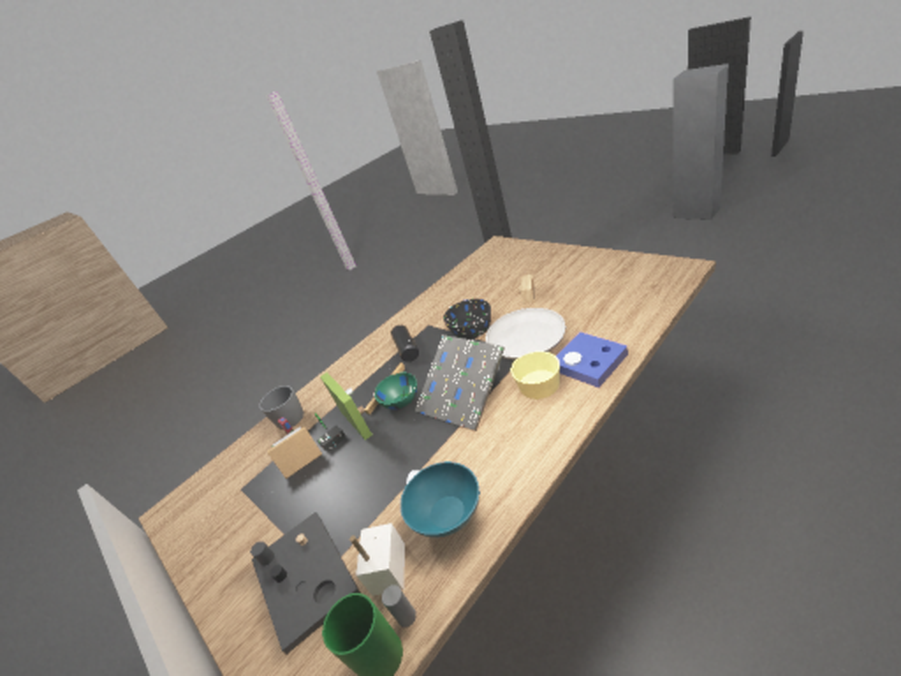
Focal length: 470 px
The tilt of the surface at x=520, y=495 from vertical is 90°.
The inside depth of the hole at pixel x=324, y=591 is 1.2 centimeters.
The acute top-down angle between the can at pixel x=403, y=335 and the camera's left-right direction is 71°.
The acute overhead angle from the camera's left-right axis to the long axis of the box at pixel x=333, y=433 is 44°.
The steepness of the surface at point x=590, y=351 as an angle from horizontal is 2°.
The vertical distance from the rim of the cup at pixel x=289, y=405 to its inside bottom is 7.7 centimeters.
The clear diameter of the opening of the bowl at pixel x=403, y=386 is 10.8 centimeters.
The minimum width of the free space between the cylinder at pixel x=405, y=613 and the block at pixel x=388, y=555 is 3.0 centimeters.
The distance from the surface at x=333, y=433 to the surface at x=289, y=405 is 15.8 centimeters.
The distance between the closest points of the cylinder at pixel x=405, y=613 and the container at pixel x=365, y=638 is 1.1 centimeters.
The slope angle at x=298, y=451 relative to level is 70°.
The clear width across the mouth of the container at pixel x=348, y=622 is 7.3 centimeters.
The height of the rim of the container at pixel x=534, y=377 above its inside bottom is 5.3 centimeters.
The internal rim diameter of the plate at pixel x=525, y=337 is 20.4 centimeters.
